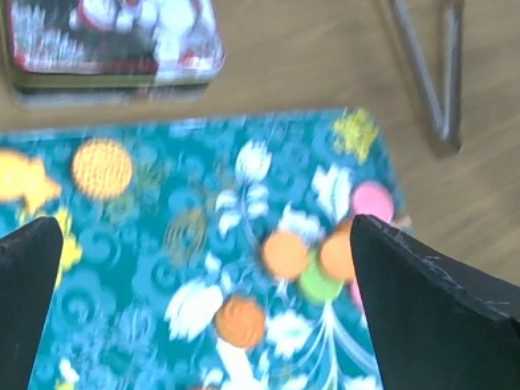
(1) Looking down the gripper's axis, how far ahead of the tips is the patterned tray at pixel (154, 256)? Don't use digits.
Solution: thirteen centimetres
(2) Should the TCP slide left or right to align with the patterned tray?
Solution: left
